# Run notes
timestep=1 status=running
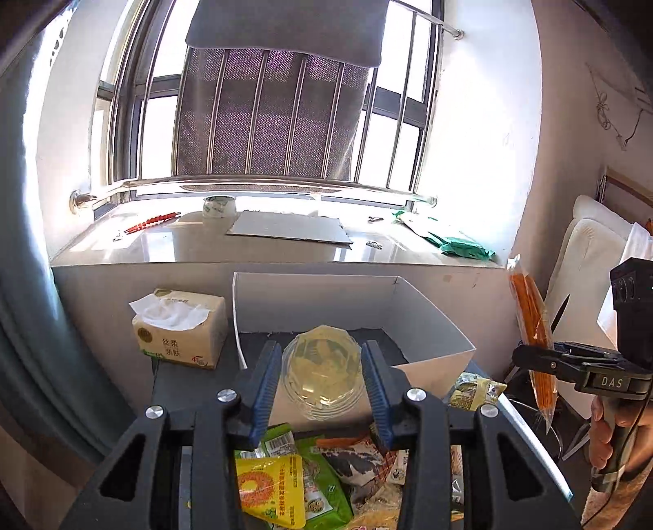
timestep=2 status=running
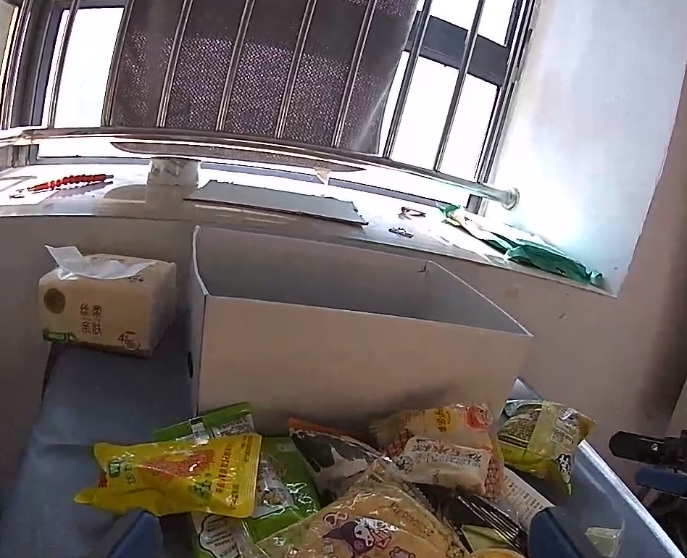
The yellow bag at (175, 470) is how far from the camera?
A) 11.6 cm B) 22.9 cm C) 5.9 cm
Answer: B) 22.9 cm
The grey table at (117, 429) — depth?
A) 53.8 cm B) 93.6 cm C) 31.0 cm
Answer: C) 31.0 cm
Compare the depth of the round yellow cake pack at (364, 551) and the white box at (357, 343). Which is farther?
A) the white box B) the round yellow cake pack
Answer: A) the white box
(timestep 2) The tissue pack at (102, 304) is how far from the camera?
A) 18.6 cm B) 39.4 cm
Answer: B) 39.4 cm
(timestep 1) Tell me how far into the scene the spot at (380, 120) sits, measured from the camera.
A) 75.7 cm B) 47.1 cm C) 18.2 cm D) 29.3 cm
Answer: A) 75.7 cm
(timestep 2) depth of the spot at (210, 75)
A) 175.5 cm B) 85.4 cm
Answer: B) 85.4 cm
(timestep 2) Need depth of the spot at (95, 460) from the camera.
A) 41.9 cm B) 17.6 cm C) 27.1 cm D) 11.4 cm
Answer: C) 27.1 cm
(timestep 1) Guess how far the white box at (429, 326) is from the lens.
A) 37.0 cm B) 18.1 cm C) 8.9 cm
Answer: A) 37.0 cm
